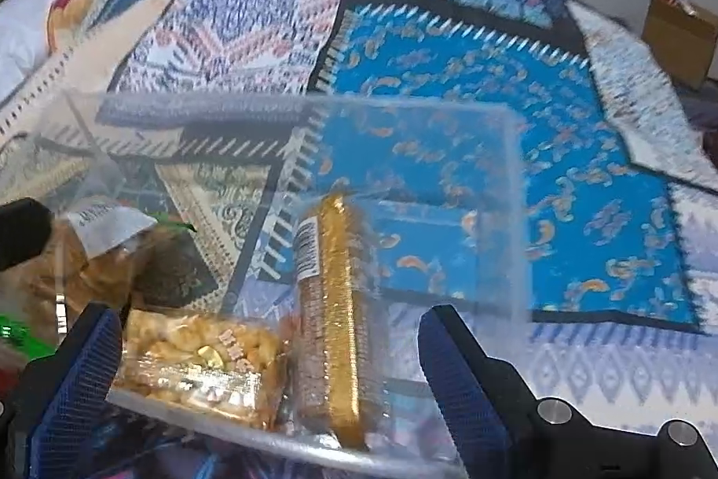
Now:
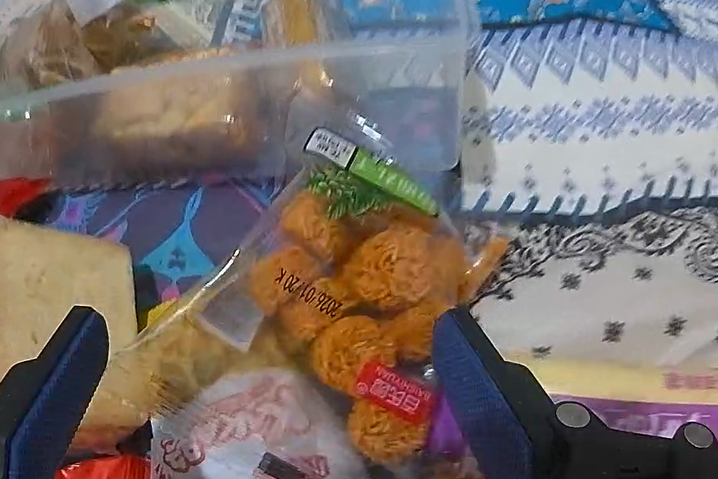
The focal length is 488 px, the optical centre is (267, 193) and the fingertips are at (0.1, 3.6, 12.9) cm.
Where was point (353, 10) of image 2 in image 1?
[391, 269]
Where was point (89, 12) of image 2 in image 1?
[101, 242]
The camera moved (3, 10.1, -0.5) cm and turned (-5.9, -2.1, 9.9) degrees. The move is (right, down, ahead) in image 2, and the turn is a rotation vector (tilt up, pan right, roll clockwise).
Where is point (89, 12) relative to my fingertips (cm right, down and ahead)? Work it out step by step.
In image 1: (101, 242)
Lens distortion: too large to triangulate
Depth by eye ≈ 21.4 cm
Right of the camera ≈ -8.6 cm
Down from the camera ≈ -8.7 cm
Offset = (right, down, depth) - fingertips = (-8.6, -8.7, 21.4) - (0.1, 3.6, 12.9) = (-8.7, -12.3, 8.5) cm
Is that point where the fingertips would close? no
